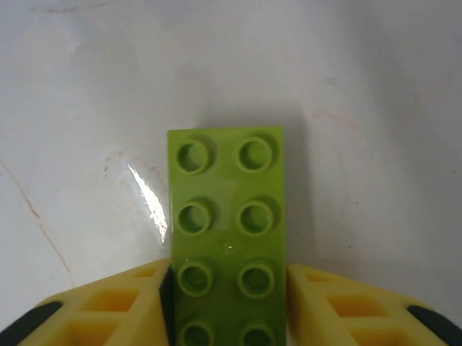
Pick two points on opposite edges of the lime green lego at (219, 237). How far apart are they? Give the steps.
Actual size ~ 3.1 cm
Edge pixels: (171, 238), (284, 236)
Size in the image = sqrt((284 - 171)**2 + (238 - 236)**2) = 113 px
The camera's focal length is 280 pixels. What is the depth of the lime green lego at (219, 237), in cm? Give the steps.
Depth = focal length * actual size / size in the image = 280 * 3.1 / 113 = 7.7 cm
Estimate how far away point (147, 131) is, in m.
0.10
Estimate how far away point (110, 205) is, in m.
0.10
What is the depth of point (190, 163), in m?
0.08
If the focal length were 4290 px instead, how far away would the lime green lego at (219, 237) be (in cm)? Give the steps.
Depth = focal length * actual size / size in the image = 4290 * 3.1 / 113 = 117.7 cm
